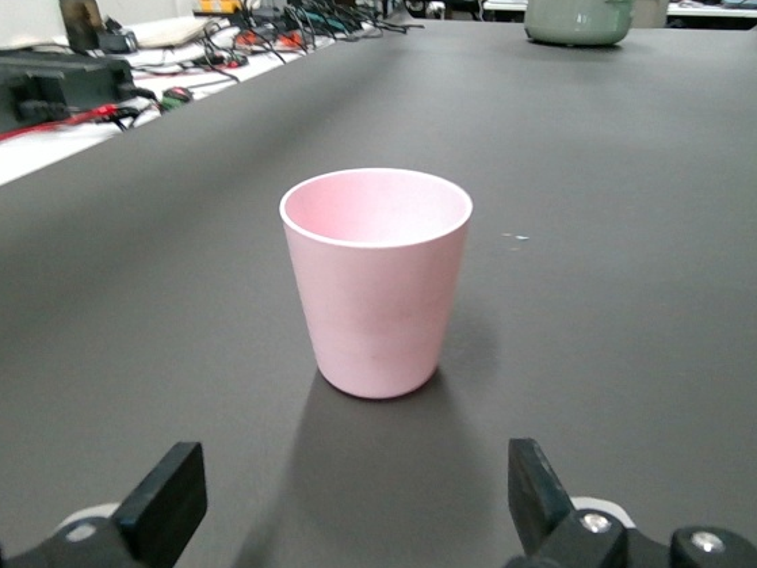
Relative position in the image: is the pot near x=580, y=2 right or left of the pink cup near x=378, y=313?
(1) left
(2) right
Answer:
2
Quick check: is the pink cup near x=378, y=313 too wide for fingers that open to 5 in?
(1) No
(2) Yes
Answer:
1
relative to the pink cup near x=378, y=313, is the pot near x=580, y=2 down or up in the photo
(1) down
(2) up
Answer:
2
